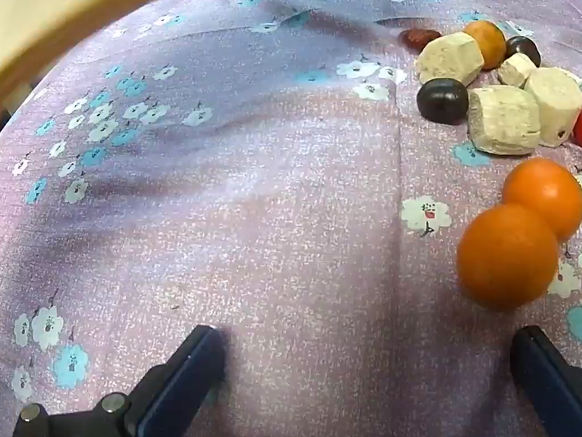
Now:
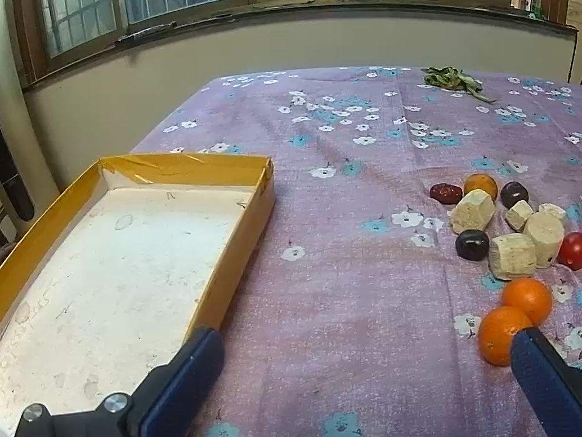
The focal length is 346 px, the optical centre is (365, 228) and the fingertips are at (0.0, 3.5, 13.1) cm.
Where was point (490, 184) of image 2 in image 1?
[478, 29]
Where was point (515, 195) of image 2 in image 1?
[512, 48]
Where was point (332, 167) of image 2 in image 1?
[278, 20]
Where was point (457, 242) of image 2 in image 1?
[420, 94]
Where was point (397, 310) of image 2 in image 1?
[314, 186]
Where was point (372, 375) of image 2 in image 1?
[257, 286]
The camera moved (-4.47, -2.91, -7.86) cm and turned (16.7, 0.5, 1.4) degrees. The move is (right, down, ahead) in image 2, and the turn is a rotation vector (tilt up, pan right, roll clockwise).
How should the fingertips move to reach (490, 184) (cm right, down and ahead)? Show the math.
In image 1: (478, 29)
Lens distortion: too large to triangulate
Depth ≈ 29.4 cm
Right of the camera ≈ 11.2 cm
Down from the camera ≈ -3.9 cm
From the fingertips = (right, down, depth) - fingertips = (11.2, -3.9, 29.4) - (0.0, 3.5, 13.1) = (11.2, -7.4, 16.3) cm
Would the fingertips close on that exact spot? no
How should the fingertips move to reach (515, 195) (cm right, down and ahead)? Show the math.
In image 1: (512, 48)
Lens distortion: too large to triangulate
Depth ≈ 29.6 cm
Right of the camera ≈ 13.7 cm
Down from the camera ≈ -3.0 cm
From the fingertips = (right, down, depth) - fingertips = (13.7, -3.0, 29.6) - (0.0, 3.5, 13.1) = (13.7, -6.5, 16.5) cm
Would the fingertips close on that exact spot? no
